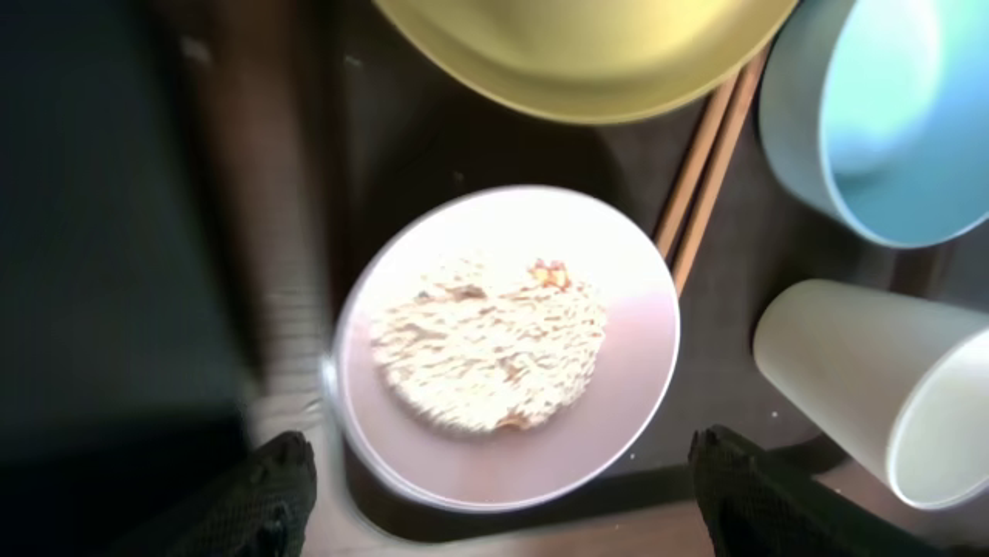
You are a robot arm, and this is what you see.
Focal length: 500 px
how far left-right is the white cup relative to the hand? 0.141 m right
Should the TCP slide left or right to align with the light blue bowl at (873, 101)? Right
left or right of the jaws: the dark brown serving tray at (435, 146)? Left
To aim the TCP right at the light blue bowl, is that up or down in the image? Up
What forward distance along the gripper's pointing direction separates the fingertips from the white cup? Approx. 0.085 m
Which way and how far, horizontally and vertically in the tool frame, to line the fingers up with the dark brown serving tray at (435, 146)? 0.023 m left; 0.034 m up
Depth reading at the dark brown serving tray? Approx. 0.187 m
